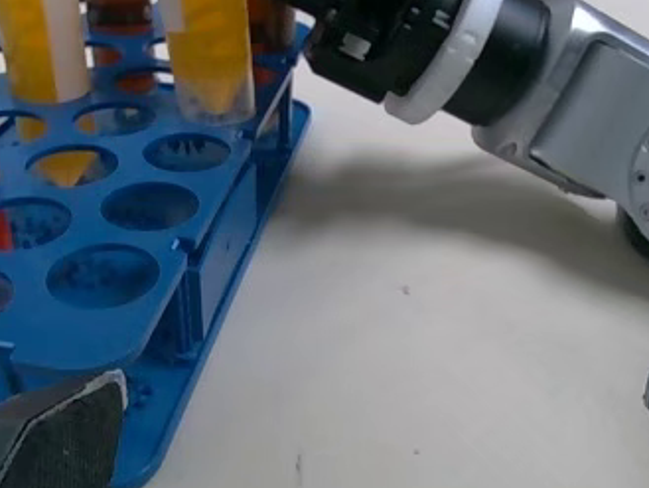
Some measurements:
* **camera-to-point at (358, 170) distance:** 34.9 centimetres
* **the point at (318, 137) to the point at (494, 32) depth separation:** 10.4 centimetres
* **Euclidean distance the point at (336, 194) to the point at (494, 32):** 9.4 centimetres
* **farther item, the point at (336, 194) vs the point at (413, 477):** the point at (336, 194)
